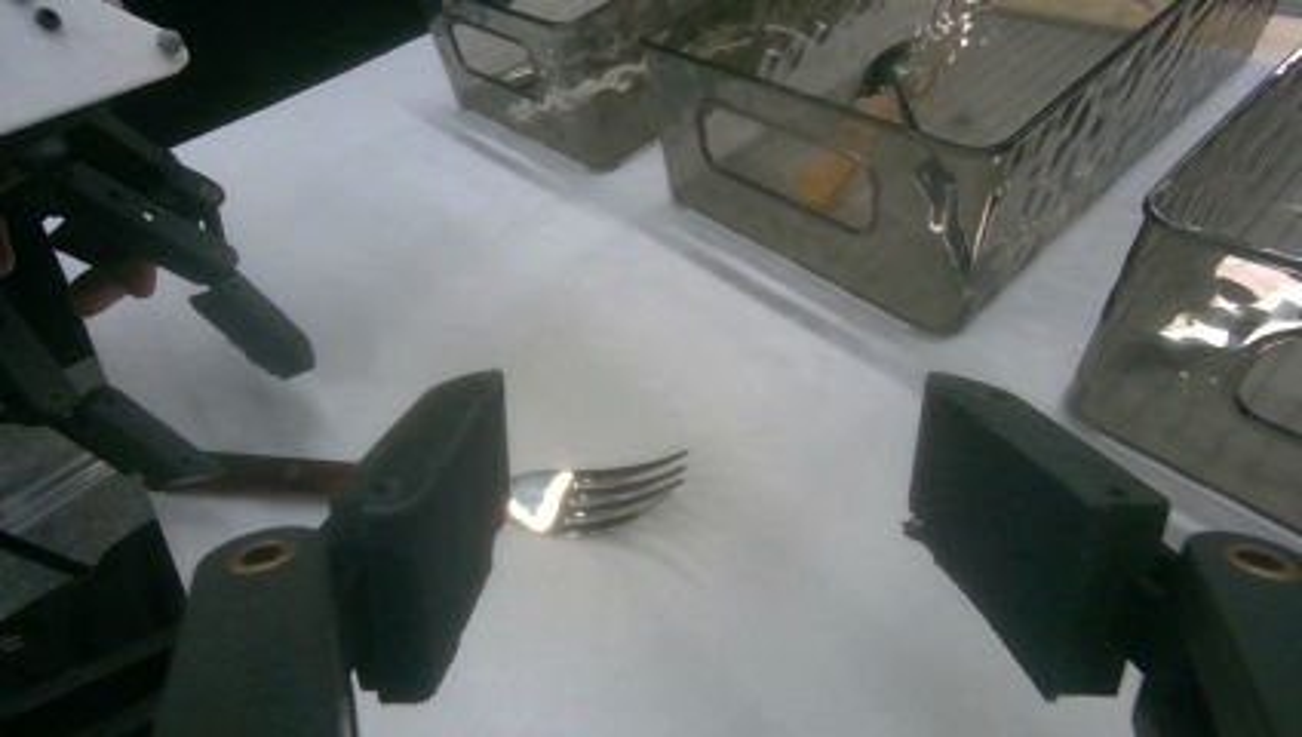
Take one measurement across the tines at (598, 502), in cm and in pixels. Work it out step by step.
Real size ~ 1.9 cm
Edge pixels: (595, 472), (602, 527)
Size in the image = sqrt((602 - 595)**2 + (527 - 472)**2) = 55 px
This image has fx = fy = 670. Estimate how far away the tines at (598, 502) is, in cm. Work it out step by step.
Distance = focal length * real size / size in the image = 670 * 1.9 / 55 = 23.1 cm
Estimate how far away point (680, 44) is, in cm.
28.0
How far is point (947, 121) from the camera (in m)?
0.327
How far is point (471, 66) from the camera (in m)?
0.378
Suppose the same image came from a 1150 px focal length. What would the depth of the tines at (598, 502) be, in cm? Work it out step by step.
Distance = focal length * real size / size in the image = 1150 * 1.9 / 55 = 39.7 cm
